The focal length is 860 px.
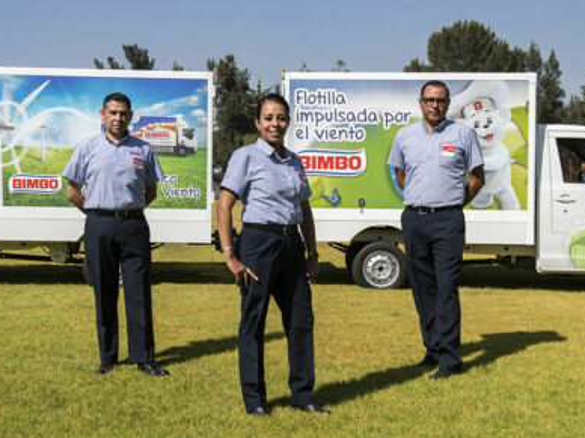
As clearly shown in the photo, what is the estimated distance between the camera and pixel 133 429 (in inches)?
192

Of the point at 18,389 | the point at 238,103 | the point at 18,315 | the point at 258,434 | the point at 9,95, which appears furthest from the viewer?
the point at 238,103

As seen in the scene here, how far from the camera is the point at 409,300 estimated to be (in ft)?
34.8

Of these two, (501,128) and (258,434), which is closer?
(258,434)

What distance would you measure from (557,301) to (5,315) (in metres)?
6.57

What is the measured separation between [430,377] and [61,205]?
21.4 feet

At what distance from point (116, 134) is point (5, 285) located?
6099 mm

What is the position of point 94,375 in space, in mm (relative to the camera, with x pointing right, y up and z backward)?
(-1442, -1140, -6228)

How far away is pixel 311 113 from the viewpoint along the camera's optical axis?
11.4 m

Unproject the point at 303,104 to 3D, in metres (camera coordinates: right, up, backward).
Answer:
(0.15, 1.51, -11.37)

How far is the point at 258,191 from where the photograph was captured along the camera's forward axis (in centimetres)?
514

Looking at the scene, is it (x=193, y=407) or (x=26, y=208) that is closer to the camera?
(x=193, y=407)

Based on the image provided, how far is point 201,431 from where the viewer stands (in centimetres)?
487

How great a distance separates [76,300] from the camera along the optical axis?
1022 cm

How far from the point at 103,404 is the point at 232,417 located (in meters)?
0.89

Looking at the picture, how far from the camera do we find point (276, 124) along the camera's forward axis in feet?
16.7

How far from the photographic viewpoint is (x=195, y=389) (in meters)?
5.86

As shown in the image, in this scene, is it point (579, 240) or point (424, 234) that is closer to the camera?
point (424, 234)

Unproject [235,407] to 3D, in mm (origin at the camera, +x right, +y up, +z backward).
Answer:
(-354, -1176, -5394)

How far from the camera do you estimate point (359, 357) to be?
23.1ft

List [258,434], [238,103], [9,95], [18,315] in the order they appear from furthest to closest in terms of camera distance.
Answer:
1. [238,103]
2. [9,95]
3. [18,315]
4. [258,434]

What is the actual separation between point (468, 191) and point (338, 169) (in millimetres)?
4906

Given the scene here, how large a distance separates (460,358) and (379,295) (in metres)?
4.34
